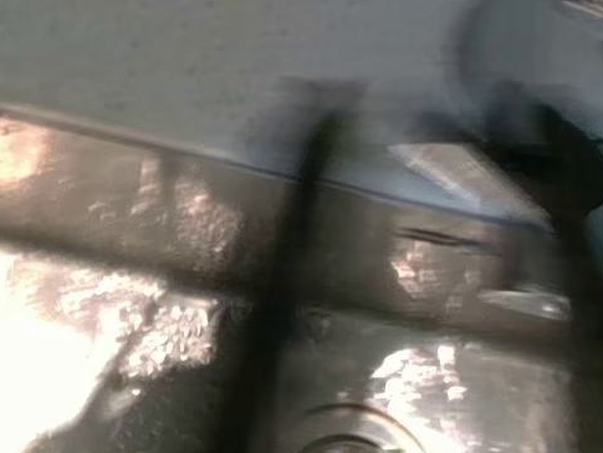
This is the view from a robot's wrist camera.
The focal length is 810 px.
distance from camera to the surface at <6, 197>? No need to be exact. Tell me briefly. That's 34 cm.
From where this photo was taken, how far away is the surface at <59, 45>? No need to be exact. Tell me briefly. The surface at <59, 45> sits about 24 cm away.
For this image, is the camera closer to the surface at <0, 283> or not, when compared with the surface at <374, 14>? no
